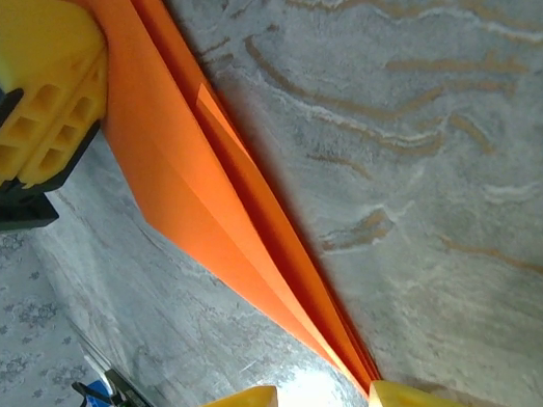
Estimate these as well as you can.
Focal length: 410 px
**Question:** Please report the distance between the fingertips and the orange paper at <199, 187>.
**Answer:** That's about 0.078 m.

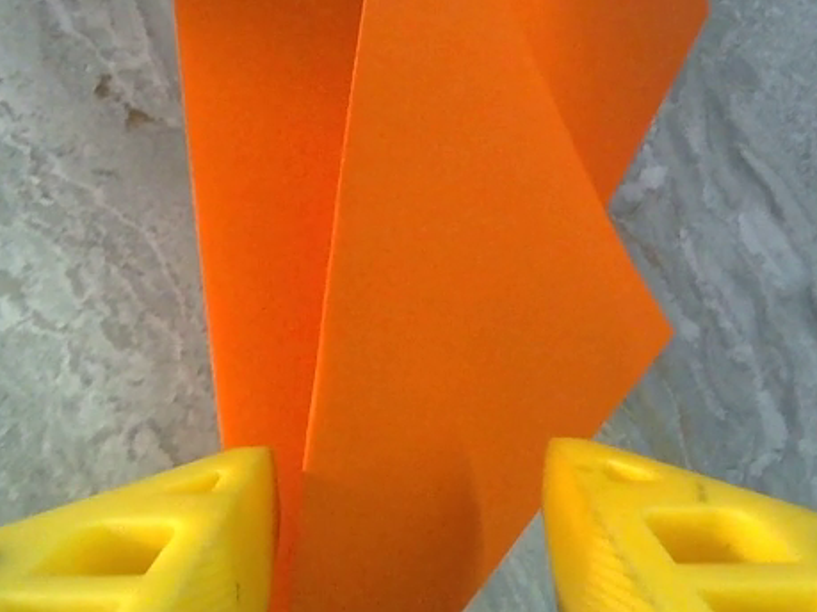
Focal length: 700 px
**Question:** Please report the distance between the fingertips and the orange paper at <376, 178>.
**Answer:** That's about 0.041 m.

